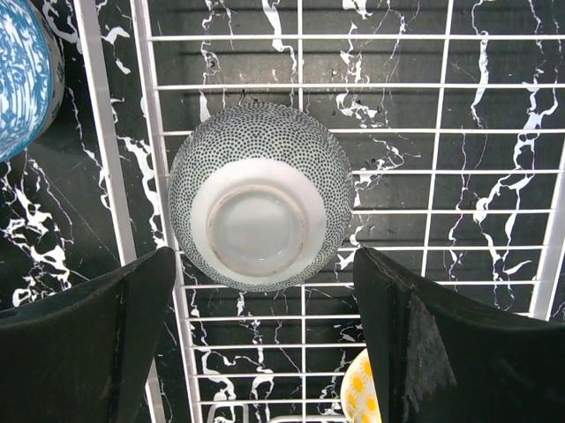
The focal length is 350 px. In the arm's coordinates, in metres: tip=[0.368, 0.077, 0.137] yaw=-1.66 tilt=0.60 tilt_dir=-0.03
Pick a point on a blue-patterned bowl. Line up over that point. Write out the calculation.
Blue-patterned bowl: at (32, 78)
Spot straight below the gripper: (266, 238)
Error right in the picture ≈ -0.130 m
Error up in the picture ≈ 0.076 m
Picture right, in the arm's axes = (cos(yaw), sin(yaw)) = (cos(-1.66), sin(-1.66)) = (-0.089, -0.996)
Picture up, in the arm's axes = (-sin(yaw), cos(yaw)) = (0.996, -0.089)
Move = error right · picture right + error up · picture up = -0.130 · (-0.089, -0.996) + 0.076 · (0.996, -0.089) = (0.087, 0.123) m
Target = tip + move = (0.368, 0.077) + (0.087, 0.123) = (0.455, 0.200) m
Length of the move = √(0.087² + 0.123²) = 0.151 m
Lined up to begin with (within 0.02 m)? 0.151 ≥ 0.02, so no
